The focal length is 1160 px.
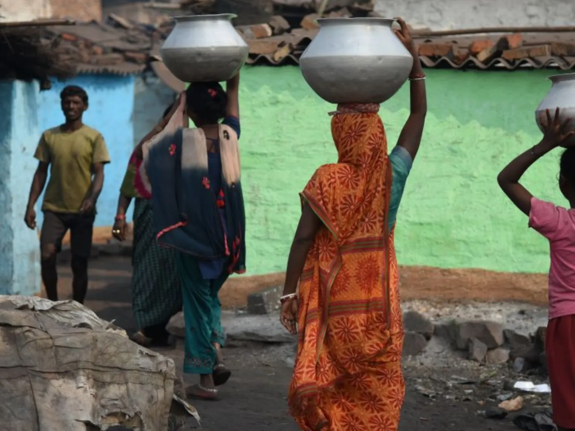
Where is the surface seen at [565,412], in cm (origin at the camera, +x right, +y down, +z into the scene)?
(110, 78, 456)

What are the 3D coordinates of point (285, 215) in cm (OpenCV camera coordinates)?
(-1, 0, 1032)

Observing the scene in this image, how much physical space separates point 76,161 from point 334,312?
4909 millimetres

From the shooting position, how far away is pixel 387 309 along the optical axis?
4784mm

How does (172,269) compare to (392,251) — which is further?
(172,269)

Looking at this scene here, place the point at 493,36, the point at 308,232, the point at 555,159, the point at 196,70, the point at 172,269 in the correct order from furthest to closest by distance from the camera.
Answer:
the point at 493,36, the point at 555,159, the point at 172,269, the point at 196,70, the point at 308,232

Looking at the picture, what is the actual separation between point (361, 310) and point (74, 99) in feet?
16.5

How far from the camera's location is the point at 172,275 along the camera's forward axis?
313 inches

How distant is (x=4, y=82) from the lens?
1071 cm

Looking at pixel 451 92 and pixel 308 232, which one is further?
pixel 451 92

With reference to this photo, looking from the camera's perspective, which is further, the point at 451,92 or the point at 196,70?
the point at 451,92

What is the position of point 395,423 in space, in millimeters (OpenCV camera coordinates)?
(451, 868, 4829)

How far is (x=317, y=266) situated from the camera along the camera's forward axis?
15.8ft

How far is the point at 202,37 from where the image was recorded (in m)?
6.26

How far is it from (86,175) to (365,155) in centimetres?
495

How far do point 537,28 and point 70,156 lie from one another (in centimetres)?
427

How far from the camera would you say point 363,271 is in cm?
477

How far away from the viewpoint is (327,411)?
4.82 metres

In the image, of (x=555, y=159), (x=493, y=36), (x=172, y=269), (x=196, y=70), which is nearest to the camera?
(x=196, y=70)

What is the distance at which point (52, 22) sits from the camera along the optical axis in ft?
32.6

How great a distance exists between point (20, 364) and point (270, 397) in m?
2.76

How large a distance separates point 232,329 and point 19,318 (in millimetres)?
4324

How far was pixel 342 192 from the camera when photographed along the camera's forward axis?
15.5 feet
